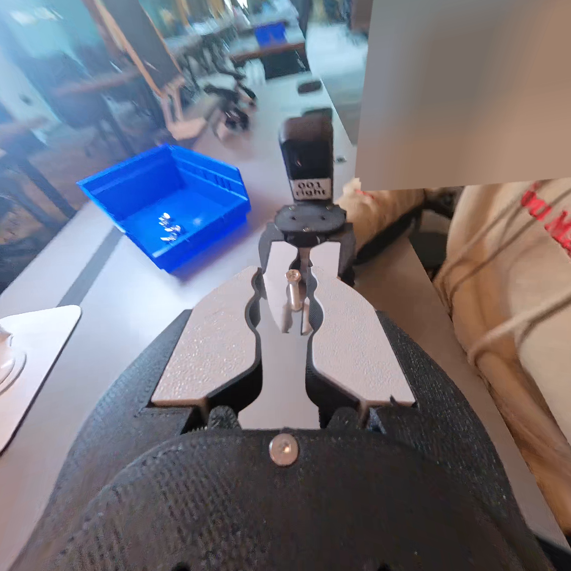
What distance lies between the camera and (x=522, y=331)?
20.0 centimetres

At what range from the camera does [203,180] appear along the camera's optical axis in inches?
21.07

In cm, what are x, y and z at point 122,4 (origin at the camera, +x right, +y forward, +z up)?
(-54.1, 79.3, 93.1)

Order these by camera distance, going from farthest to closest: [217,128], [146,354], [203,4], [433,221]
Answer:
1. [203,4]
2. [217,128]
3. [433,221]
4. [146,354]

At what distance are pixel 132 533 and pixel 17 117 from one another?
6465mm

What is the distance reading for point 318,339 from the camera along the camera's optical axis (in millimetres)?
81

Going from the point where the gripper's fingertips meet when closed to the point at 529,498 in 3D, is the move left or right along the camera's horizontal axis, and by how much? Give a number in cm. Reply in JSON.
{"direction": "right", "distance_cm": 19.4}

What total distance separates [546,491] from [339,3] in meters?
7.346

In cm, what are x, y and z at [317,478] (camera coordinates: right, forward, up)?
(0.6, 4.6, -3.7)

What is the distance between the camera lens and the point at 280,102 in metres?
1.144

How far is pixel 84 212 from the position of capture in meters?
0.637

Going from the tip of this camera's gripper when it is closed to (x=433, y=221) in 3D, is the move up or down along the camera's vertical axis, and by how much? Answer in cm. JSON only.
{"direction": "up", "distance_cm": 12.3}

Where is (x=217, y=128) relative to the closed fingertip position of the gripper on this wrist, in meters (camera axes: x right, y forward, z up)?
(-0.291, 0.887, 0.666)

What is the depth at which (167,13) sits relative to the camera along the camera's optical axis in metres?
4.658

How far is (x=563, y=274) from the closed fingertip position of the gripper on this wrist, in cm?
21.6

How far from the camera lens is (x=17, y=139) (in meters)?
1.499

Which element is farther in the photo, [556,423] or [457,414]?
[556,423]

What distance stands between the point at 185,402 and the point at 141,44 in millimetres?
1252

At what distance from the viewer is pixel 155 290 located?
1.336ft

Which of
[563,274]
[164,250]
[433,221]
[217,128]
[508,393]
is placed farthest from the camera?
[217,128]

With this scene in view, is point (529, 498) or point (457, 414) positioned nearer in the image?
point (457, 414)

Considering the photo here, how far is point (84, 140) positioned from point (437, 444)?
219.00 inches

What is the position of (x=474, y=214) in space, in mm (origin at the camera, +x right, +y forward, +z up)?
(201, 255, 75)

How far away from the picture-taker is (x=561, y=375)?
0.585ft

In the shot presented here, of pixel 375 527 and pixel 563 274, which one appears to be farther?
pixel 563 274

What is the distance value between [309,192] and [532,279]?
0.213m
